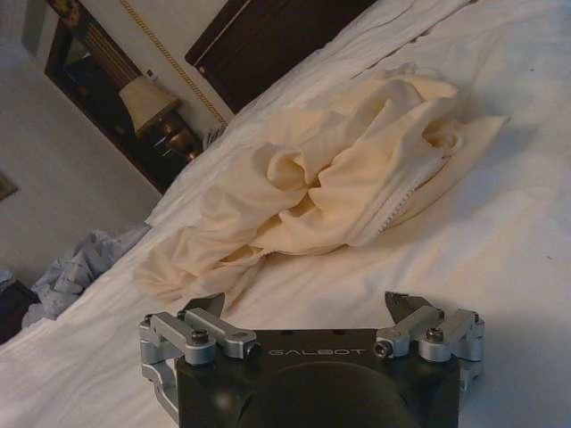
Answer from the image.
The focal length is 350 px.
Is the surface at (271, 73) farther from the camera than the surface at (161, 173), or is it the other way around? surface at (161, 173)
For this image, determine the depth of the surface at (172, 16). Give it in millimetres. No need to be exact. 2326
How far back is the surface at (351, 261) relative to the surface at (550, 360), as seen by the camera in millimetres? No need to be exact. 123
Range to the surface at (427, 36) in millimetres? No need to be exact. 657
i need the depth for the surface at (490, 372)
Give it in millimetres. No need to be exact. 153
